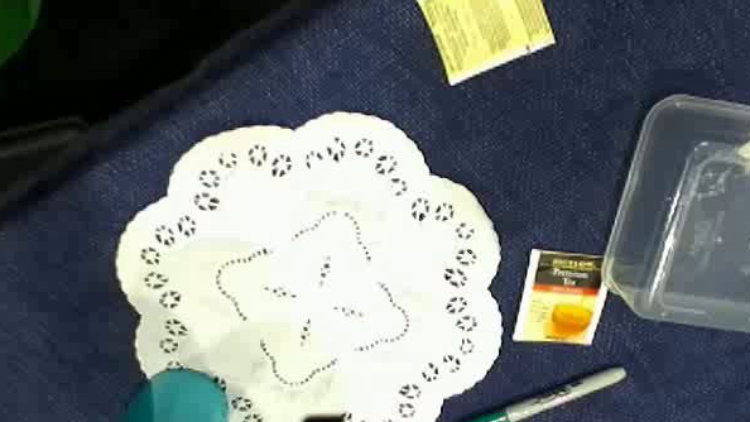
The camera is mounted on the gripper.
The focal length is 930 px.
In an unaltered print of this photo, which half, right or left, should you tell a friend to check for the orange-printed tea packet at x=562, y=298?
right
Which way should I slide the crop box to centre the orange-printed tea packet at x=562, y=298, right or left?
right
